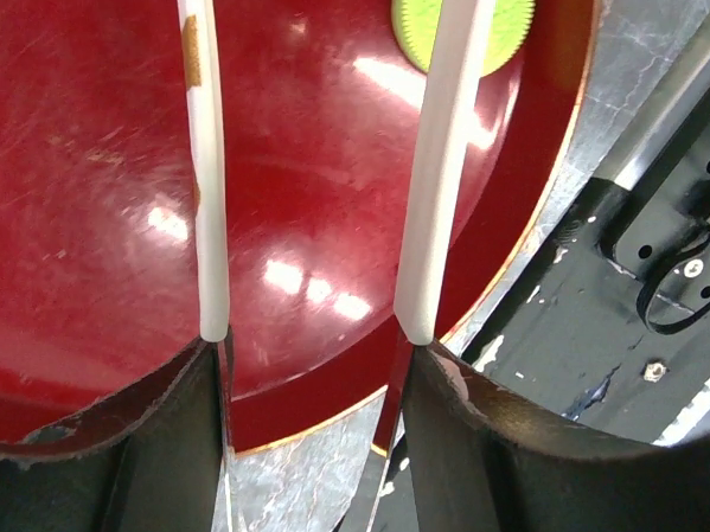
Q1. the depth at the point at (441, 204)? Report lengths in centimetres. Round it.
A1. ~11 cm

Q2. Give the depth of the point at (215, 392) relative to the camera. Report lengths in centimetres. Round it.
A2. ~12 cm

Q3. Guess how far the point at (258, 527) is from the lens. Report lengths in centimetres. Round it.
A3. ~25 cm

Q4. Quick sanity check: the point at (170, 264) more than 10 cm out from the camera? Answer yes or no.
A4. yes

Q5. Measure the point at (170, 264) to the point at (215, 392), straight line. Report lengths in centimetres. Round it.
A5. ~9 cm

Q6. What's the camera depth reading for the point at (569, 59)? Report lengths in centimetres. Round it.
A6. ~17 cm

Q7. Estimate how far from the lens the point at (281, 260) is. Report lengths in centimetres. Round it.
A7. ~19 cm

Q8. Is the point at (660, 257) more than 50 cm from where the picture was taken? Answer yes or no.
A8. no

